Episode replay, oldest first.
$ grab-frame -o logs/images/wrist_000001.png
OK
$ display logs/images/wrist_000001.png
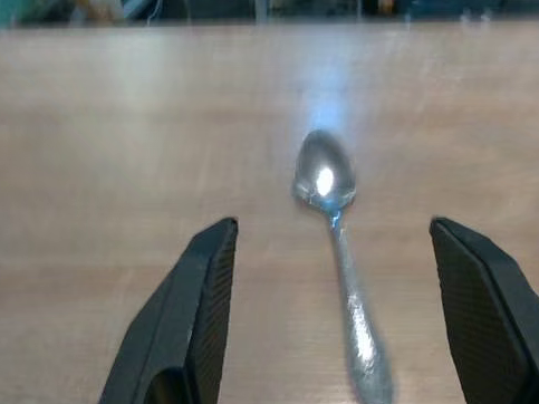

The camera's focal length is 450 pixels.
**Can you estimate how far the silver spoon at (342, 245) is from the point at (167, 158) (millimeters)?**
135

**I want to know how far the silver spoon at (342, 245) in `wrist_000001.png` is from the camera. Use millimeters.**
226

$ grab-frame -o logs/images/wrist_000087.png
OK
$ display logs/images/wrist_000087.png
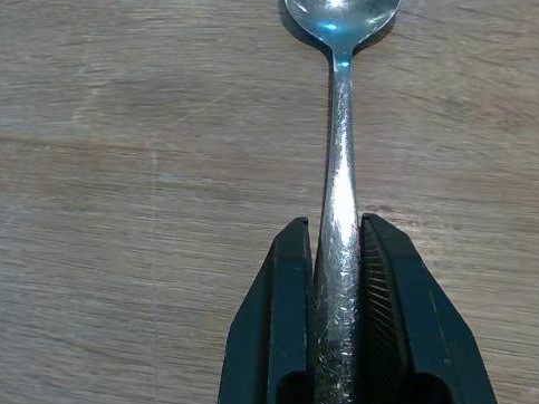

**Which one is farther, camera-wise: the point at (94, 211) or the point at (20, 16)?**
point at (20, 16)

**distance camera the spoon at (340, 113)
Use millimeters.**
115

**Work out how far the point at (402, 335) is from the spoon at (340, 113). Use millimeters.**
64

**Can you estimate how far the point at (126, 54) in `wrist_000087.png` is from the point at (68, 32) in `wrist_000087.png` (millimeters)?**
22

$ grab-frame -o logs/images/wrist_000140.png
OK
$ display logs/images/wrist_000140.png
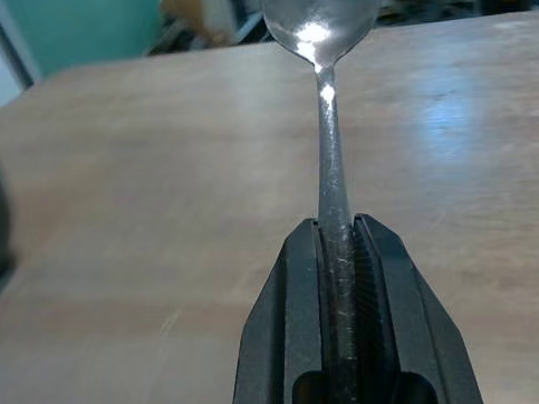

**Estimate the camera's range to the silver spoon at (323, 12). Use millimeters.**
139

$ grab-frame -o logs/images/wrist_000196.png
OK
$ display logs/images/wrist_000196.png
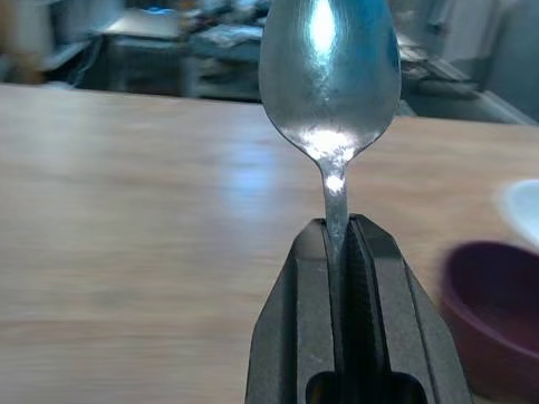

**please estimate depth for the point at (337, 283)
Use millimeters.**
89

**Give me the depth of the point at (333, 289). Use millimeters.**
88

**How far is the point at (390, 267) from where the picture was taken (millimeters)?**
79

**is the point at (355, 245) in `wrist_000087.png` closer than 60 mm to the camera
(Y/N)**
N

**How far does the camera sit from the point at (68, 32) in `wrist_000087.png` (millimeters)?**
139

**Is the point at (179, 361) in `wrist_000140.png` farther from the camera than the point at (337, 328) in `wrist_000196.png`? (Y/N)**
Y

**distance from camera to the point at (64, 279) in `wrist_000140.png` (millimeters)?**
242

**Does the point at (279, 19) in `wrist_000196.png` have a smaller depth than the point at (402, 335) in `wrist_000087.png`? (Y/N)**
N

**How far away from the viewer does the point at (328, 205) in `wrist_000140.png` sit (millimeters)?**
106

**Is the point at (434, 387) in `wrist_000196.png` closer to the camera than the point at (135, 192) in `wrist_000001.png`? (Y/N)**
Y

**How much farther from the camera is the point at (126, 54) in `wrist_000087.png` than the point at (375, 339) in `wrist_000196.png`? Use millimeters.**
66

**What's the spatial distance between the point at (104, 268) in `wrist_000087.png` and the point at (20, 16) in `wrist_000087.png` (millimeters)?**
90

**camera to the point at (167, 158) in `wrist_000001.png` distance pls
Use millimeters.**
297

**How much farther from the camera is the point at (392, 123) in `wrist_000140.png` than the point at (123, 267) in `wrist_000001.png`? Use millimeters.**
61

